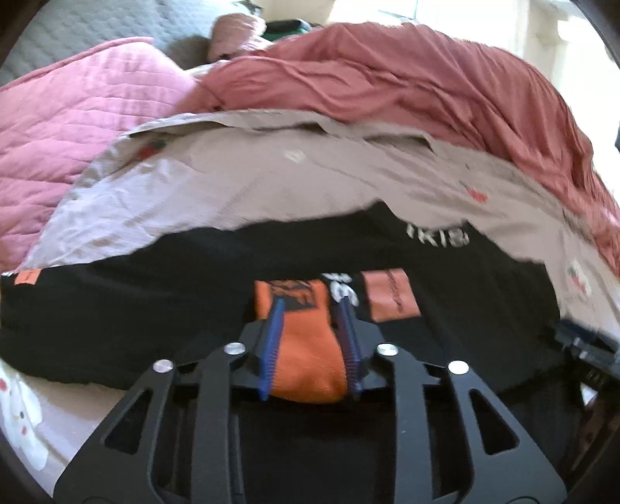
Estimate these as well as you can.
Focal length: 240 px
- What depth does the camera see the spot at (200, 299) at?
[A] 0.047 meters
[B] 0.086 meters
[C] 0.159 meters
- C
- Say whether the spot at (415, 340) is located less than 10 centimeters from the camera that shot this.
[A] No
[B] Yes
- A
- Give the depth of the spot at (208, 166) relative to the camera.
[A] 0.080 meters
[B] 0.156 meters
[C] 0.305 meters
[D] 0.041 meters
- C
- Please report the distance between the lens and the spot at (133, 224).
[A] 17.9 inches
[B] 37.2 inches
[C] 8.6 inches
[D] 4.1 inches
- C
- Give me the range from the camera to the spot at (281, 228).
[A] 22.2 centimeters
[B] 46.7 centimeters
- A
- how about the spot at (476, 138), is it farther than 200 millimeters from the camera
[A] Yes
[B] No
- A
